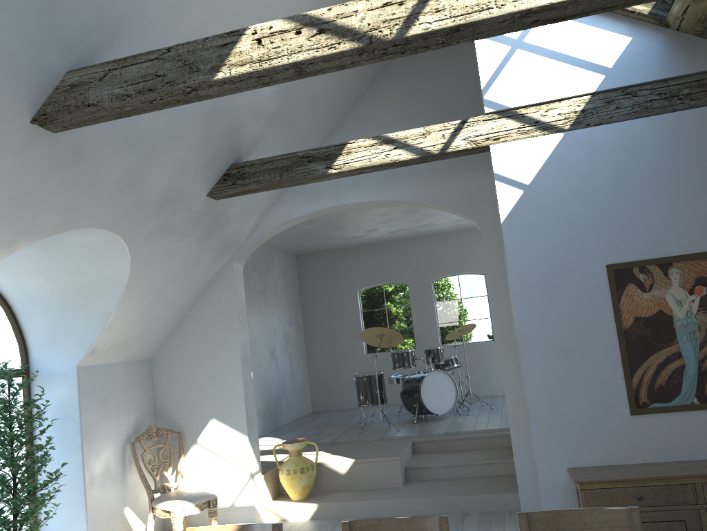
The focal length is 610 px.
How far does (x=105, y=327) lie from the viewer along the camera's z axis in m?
5.33

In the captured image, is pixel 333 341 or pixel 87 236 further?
pixel 333 341

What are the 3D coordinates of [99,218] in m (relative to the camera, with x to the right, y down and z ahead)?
(-1.76, -0.33, 4.24)

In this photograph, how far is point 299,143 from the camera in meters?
5.84

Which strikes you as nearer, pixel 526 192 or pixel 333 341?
pixel 526 192

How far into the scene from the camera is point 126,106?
3.18 metres

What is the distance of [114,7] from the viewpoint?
316 cm

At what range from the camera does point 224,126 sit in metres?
4.66

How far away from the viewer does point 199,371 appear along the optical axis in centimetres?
638

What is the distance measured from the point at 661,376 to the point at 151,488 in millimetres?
4600

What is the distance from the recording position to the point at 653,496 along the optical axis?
12.6ft

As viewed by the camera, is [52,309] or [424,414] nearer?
[52,309]

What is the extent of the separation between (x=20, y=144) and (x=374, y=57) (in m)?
1.95

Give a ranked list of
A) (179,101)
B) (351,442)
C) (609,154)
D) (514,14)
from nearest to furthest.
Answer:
1. (514,14)
2. (179,101)
3. (609,154)
4. (351,442)

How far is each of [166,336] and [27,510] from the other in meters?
2.26

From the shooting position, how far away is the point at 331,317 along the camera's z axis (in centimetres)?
1144

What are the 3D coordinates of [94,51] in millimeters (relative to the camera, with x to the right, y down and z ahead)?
(-1374, -1135, 3253)

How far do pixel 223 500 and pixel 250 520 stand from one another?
347 mm

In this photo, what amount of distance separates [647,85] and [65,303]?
495 centimetres

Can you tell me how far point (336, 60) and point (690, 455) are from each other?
11.3 ft

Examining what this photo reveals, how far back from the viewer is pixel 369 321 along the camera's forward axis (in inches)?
447

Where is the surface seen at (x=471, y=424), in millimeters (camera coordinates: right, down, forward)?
(1522, 2037, 7872)

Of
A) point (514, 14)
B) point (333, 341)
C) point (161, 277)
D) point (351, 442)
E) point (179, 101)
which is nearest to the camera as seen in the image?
point (514, 14)
